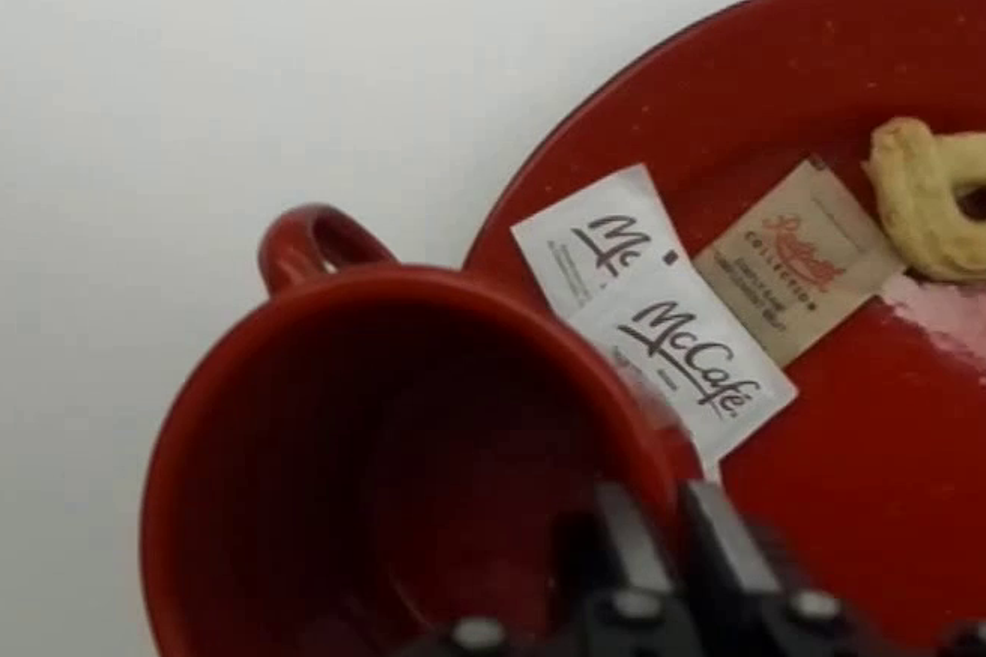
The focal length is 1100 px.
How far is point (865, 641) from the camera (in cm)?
12.5
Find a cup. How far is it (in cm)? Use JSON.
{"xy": [399, 421], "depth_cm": 24.5}
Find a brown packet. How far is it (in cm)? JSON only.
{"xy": [792, 266], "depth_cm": 32.1}
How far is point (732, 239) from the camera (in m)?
0.323
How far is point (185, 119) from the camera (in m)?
0.352
